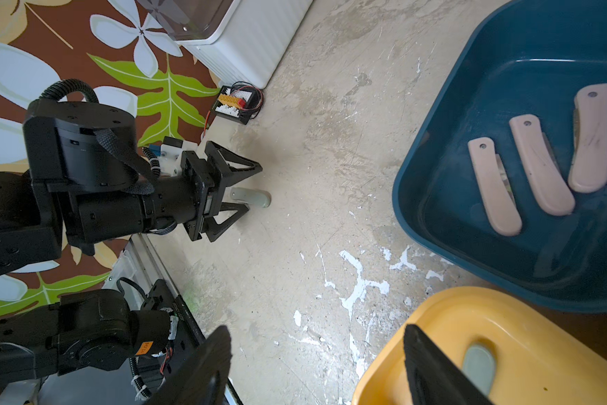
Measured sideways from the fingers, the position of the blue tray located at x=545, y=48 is 23 centimeters to the right.
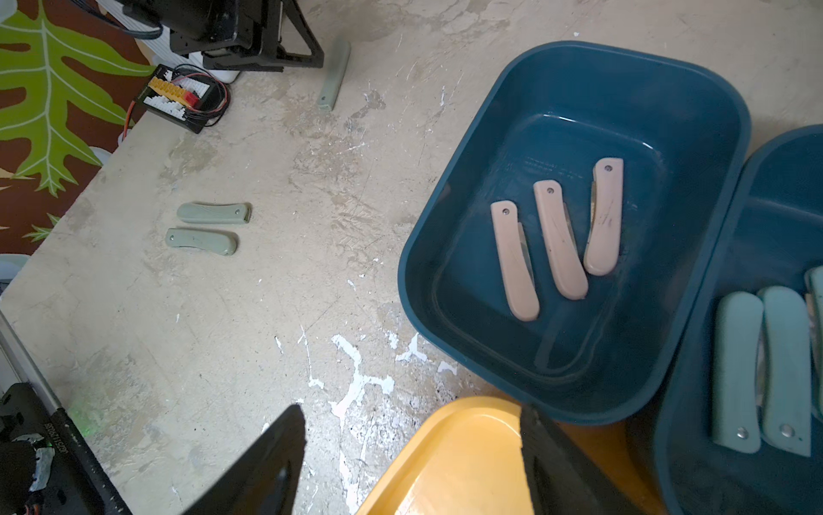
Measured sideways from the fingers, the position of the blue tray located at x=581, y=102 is 15 centimeters to the right.
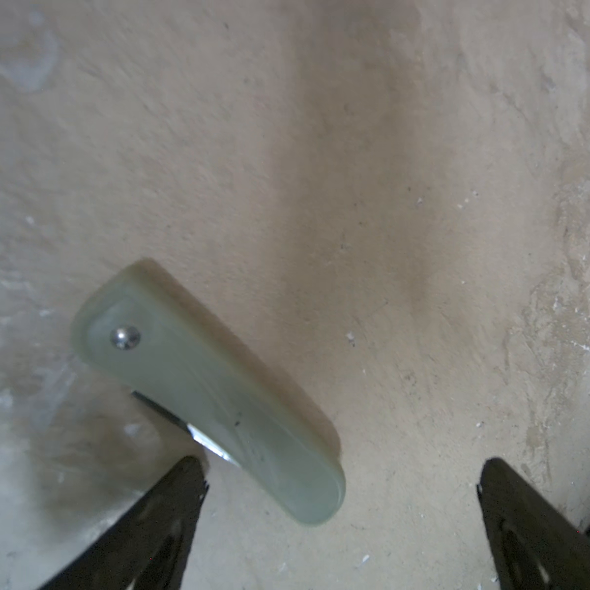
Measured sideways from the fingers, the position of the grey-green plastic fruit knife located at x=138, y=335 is 5 centimeters to the left.
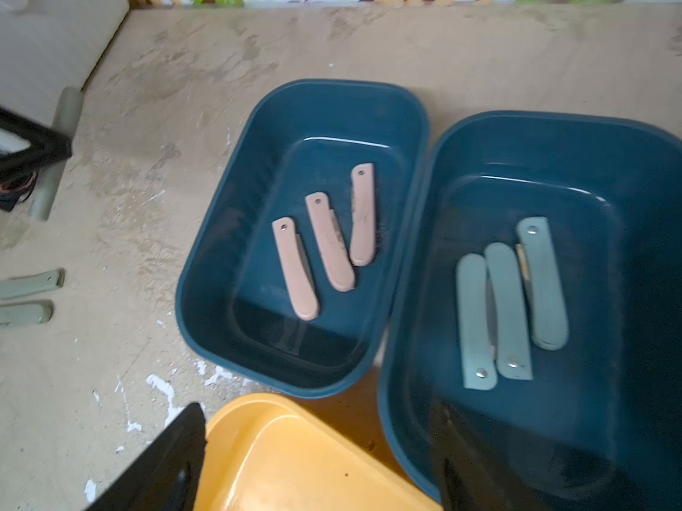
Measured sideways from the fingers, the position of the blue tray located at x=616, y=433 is 19 centimeters to the right.
